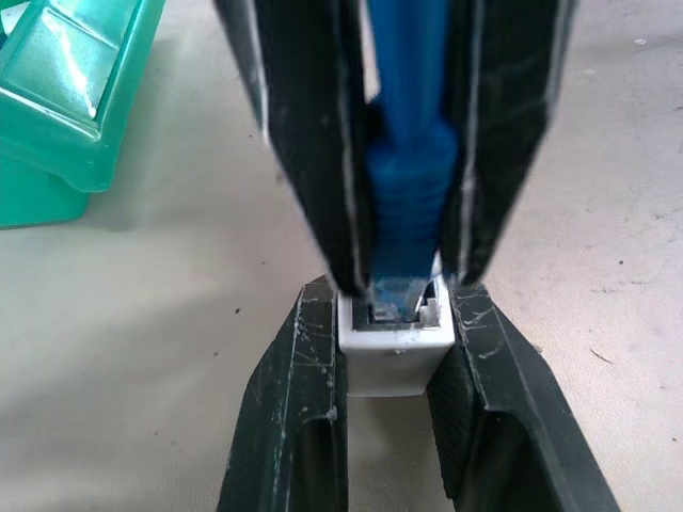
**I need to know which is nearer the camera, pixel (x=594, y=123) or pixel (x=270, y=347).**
pixel (x=270, y=347)

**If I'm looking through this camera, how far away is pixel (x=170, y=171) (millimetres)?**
roughly 125 mm

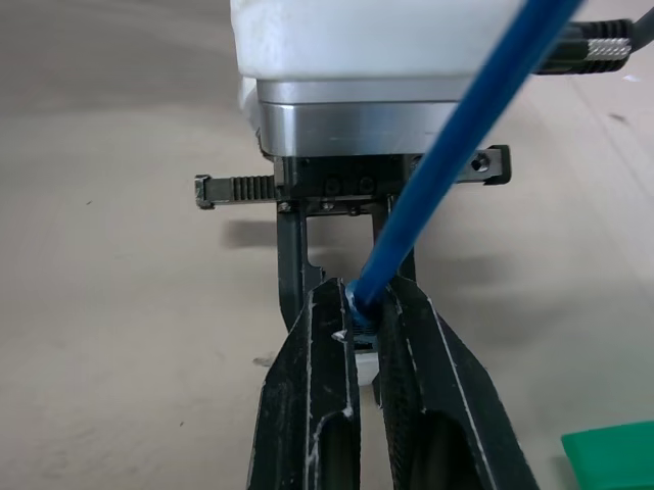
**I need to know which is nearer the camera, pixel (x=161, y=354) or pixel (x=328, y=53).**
pixel (x=328, y=53)

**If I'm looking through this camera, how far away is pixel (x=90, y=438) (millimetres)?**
roughly 126 mm

